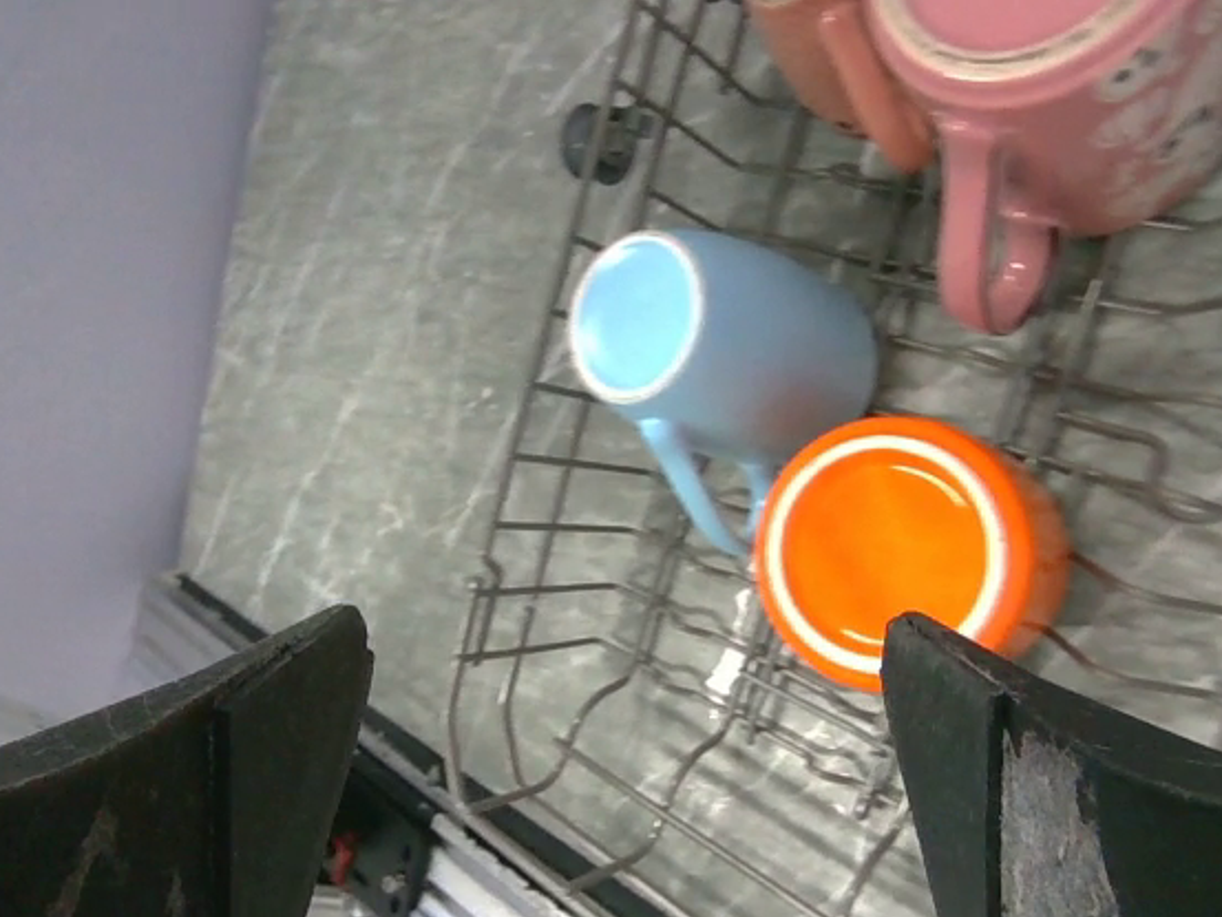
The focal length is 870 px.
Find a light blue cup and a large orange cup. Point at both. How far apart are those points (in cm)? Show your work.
Light blue cup: at (712, 341), depth ≈ 27.5 cm
Large orange cup: at (898, 515), depth ≈ 25.4 cm
Gap across the image ≈ 7.6 cm
Depth gap = 27.5 - 25.4 = 2.1 cm
Straight-line distance = √(gap across the image² + depth gap²) = √(7.6² + 2.1²) = 7.9 cm
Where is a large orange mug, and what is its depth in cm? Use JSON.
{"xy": [820, 43], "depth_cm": 29.0}
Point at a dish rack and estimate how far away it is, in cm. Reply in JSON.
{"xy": [633, 714], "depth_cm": 42.6}
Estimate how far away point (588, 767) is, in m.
0.44
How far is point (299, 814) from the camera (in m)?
0.12
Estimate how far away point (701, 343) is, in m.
0.27
